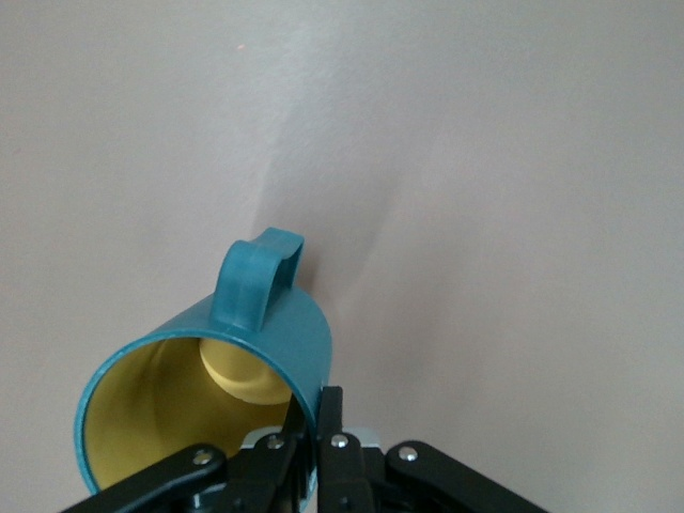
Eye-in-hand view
measured depth of the cup at <273, 331> (cm): 15.0
camera range to point <387, 152> (cm): 26.2
camera-to-point <613, 269> distance (cm): 28.2
point <613, 269> / the cup at <273, 331> distance (cm): 24.9
point <315, 416> camera distance (cm): 13.6
point <664, 207> camera depth (cm): 27.6
camera proximity point <465, 472> vs point <343, 402>: point <465, 472>
depth reading for point <39, 56> (cm): 24.5
